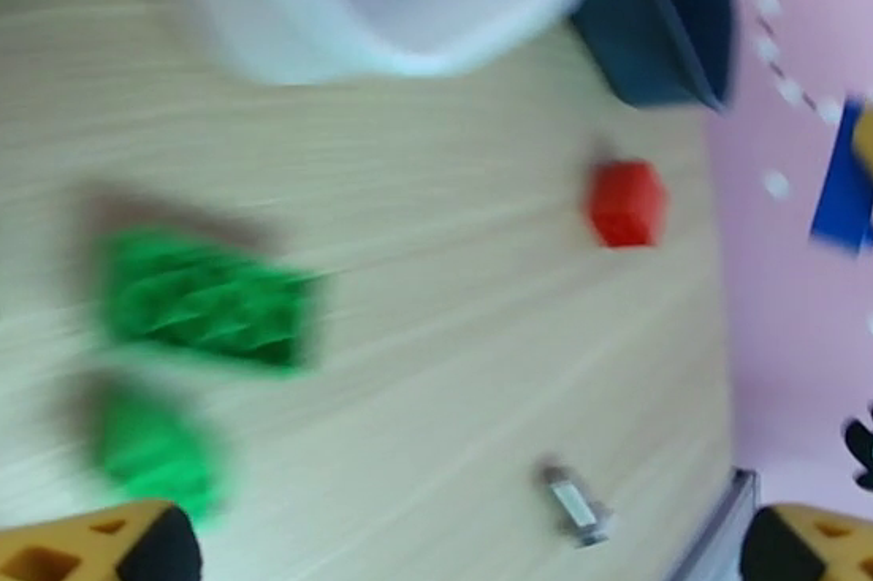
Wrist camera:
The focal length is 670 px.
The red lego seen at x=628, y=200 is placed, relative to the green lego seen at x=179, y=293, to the right in this shot.
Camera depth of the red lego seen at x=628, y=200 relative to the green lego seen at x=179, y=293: farther.
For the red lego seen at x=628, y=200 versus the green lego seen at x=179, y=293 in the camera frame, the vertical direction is up.
